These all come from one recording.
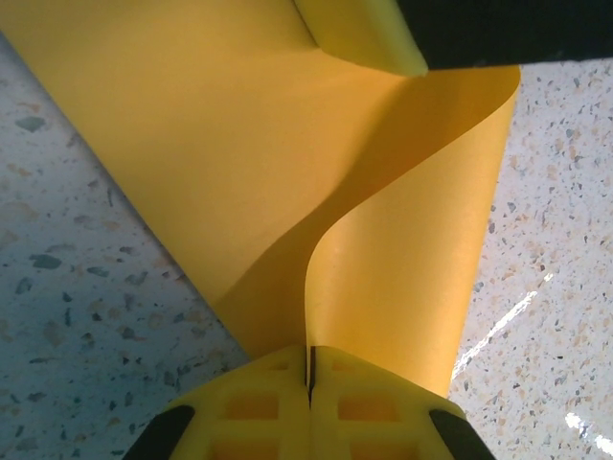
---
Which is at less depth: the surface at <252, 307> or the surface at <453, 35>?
The surface at <453, 35>
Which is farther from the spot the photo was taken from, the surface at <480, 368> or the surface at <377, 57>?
The surface at <480, 368>
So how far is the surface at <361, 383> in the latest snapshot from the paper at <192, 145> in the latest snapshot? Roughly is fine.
6cm
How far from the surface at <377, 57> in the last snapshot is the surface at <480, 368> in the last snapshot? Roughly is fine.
10cm
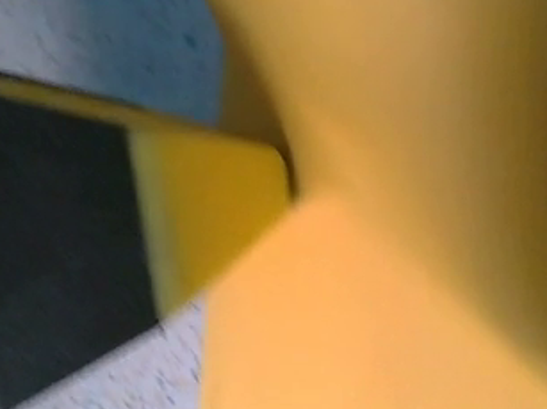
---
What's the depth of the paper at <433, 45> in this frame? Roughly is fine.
11cm
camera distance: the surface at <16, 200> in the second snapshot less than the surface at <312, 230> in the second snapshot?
Yes
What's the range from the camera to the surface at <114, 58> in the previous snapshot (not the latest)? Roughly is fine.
7cm
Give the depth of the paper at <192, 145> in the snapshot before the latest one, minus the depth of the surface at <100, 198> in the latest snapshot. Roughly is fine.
-4cm
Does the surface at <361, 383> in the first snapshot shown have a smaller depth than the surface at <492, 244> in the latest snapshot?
Yes
